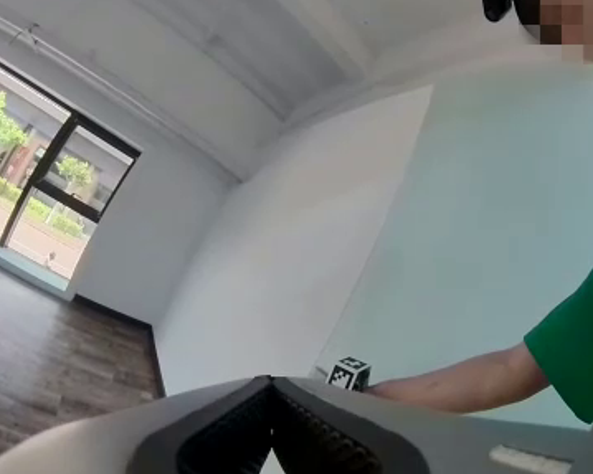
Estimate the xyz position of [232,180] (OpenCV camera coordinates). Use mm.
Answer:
(-771, -690, 2926)

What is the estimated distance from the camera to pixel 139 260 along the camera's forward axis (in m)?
2.41

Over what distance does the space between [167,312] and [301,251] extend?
1.91 meters

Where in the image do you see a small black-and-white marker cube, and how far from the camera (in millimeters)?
[351, 374], 493 millimeters

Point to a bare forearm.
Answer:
[455, 383]

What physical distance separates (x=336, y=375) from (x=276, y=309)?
0.61m

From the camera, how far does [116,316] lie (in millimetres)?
2269

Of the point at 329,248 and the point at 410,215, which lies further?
the point at 329,248

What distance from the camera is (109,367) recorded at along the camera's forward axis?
149.4 centimetres

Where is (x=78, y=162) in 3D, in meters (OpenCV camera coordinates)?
(-2.423, -0.897, 2.168)

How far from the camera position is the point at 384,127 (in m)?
1.27

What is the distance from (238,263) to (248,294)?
14.30 inches

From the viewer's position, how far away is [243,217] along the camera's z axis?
2.08m

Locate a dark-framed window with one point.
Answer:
(7, 170)

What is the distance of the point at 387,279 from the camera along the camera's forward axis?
0.74 m

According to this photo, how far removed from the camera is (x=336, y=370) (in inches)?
20.68

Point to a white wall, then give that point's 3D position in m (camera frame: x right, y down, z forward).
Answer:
[253,237], at (-0.296, -0.002, 1.698)

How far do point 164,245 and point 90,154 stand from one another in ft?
4.57

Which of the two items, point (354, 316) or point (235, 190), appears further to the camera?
point (235, 190)

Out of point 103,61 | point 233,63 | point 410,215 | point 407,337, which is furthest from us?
point 233,63

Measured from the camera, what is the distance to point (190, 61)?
250.6cm
